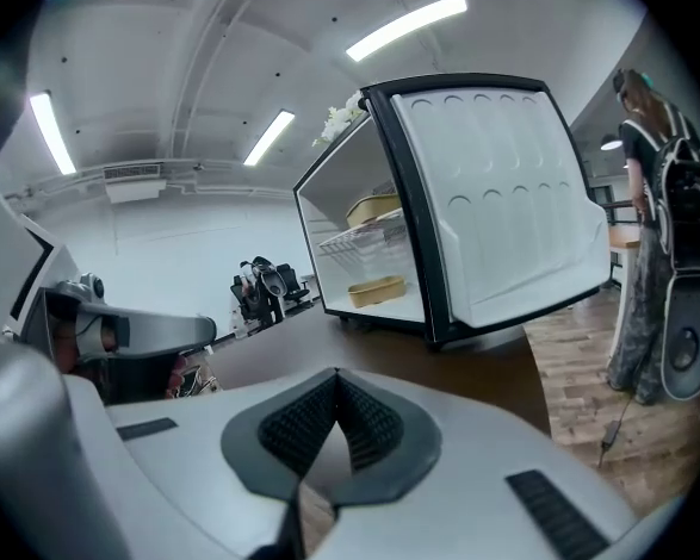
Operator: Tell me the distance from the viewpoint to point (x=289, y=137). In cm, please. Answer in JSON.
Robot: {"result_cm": 299}
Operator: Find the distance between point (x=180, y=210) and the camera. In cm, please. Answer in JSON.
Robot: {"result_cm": 240}
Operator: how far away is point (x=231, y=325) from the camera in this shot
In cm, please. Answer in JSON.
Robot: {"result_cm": 295}
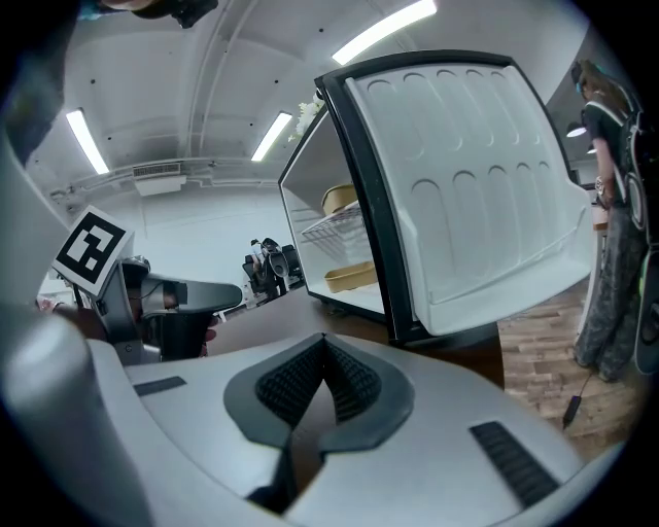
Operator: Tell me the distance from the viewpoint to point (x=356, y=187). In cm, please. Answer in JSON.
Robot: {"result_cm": 20}
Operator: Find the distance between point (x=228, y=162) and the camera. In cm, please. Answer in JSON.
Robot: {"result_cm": 249}
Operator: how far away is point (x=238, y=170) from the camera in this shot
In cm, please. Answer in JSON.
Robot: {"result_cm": 297}
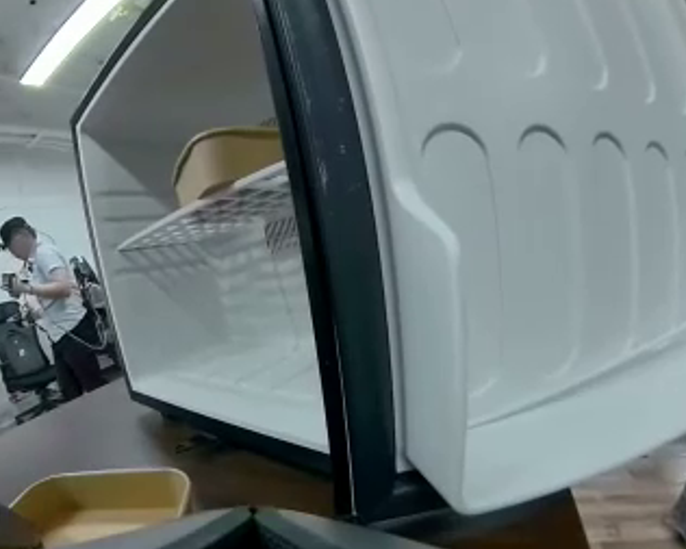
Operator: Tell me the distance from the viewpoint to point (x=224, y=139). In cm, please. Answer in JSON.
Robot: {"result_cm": 27}
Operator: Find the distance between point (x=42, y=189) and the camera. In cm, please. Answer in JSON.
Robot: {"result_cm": 262}
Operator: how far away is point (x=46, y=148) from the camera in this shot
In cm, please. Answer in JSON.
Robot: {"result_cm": 268}
